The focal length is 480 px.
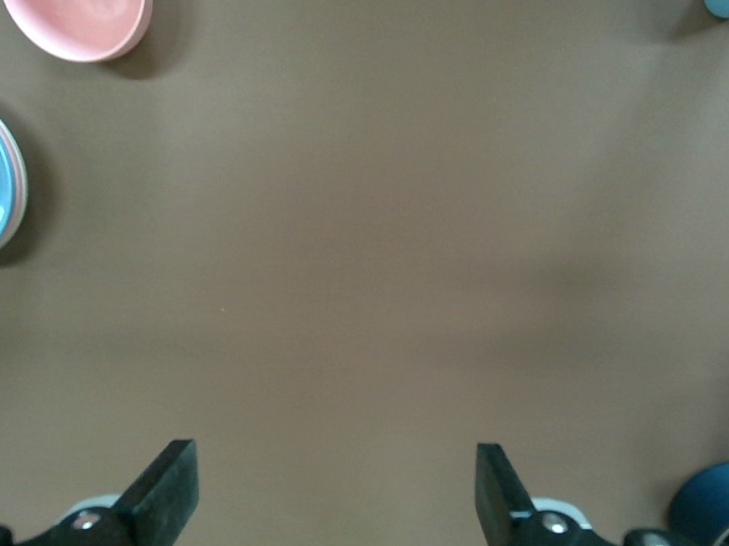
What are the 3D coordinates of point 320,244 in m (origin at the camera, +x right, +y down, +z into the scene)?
(-0.049, -0.032, 0.539)

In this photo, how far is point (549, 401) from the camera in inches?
22.45

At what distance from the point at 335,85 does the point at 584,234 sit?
0.317 meters

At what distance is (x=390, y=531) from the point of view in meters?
0.622

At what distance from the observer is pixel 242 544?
2.088ft

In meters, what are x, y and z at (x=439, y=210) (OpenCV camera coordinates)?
(0.083, -0.069, 0.524)

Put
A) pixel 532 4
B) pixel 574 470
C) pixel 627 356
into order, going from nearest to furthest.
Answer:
pixel 532 4 → pixel 627 356 → pixel 574 470

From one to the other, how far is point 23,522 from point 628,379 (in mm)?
814

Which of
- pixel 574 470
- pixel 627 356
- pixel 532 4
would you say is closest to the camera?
pixel 532 4

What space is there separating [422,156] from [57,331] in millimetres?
484

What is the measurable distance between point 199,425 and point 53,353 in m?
0.198

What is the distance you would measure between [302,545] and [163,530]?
590mm

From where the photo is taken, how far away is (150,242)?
54.8 centimetres

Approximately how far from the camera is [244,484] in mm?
614

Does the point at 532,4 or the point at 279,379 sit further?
the point at 279,379

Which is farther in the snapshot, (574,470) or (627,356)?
(574,470)

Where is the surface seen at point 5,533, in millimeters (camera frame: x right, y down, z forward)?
(-84, 61, 112)

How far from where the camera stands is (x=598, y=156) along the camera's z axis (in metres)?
0.505

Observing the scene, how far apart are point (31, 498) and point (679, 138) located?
91.1 centimetres

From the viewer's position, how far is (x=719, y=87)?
485 millimetres

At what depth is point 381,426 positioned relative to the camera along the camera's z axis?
0.587 meters

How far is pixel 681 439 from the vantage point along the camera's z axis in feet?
1.886

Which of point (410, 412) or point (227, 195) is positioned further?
point (410, 412)
